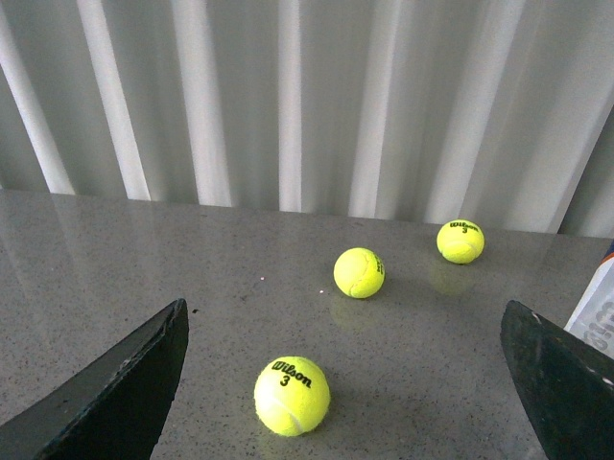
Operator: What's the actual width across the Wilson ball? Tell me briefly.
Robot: The width across the Wilson ball works out to 6.8 cm.
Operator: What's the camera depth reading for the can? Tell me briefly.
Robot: The can is at a depth of 30.6 cm.
